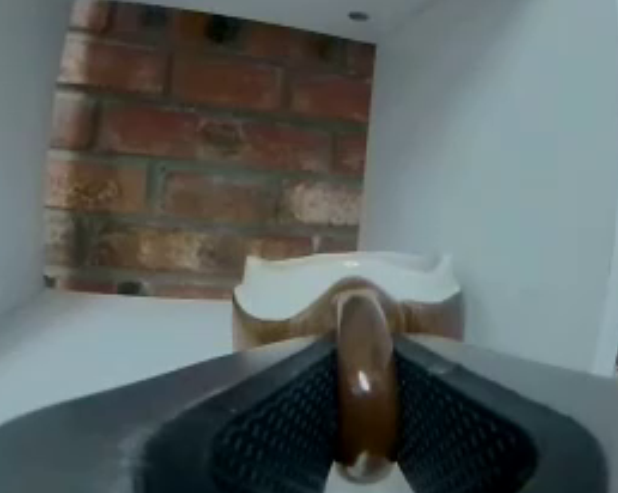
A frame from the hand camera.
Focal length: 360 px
Now find how far the brown handle at (360,381) is from the cup at (336,290). Measure in centimetres.
3.2 cm
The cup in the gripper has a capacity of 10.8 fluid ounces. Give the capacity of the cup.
The cup has a capacity of 10.8 fluid ounces.
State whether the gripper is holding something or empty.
The gripper is closed around a handle.
Which one is farther, camera-wise: the brown handle at (360,381) or the cup at (336,290)?
The cup
Along the viewing direction, how far away is the vertical divider at (492,204) (centimetres)?
14.4 cm
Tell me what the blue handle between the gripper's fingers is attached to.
The handle is brown, not blue; it's attached to a cup.
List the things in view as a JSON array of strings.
["brown and white cup", "black gripper fingers", "brick surface", "white panels"]
